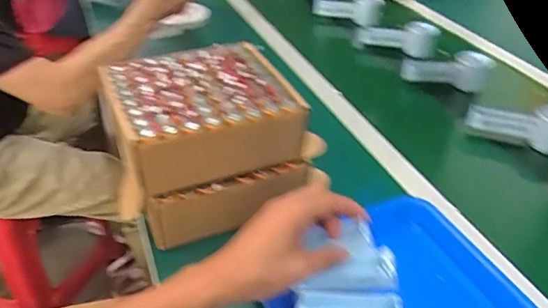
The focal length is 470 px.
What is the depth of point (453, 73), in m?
0.852
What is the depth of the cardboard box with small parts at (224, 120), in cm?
56.8
